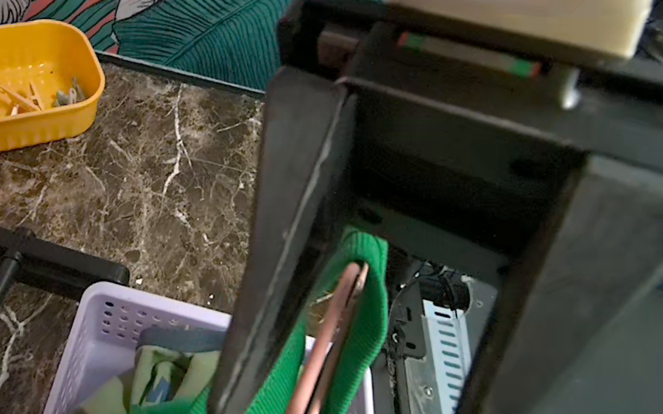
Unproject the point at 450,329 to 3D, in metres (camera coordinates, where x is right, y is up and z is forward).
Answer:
(0.118, -0.123, 0.668)

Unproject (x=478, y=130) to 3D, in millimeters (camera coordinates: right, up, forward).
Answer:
(30, 17, 133)

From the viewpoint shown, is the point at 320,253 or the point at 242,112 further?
the point at 242,112

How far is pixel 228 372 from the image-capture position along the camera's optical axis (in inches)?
4.58

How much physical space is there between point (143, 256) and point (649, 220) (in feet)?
1.715

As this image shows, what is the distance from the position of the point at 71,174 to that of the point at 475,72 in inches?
22.34

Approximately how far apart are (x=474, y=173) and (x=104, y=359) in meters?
0.449

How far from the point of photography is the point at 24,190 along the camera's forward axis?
55.5 centimetres

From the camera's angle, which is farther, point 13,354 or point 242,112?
point 242,112

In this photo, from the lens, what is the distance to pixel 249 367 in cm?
12.0

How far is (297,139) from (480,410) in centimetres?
6.1

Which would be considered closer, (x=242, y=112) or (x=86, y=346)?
(x=86, y=346)

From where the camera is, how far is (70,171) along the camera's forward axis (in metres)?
0.595

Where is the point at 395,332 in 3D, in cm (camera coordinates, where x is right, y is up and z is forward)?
(5.8, -12.3, 63.4)

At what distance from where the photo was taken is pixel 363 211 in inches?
6.64

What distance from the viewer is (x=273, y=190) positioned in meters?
0.126

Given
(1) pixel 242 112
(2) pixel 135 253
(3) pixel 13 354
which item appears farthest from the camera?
(1) pixel 242 112

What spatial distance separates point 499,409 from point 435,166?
2.14 inches

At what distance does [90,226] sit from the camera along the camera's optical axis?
22.21 inches

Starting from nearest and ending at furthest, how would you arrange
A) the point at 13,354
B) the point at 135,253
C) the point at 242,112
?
the point at 13,354 → the point at 135,253 → the point at 242,112

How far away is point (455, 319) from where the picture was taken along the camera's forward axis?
2.235 ft

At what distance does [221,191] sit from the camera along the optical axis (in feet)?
2.177

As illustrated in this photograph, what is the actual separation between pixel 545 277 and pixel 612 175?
0.077 ft
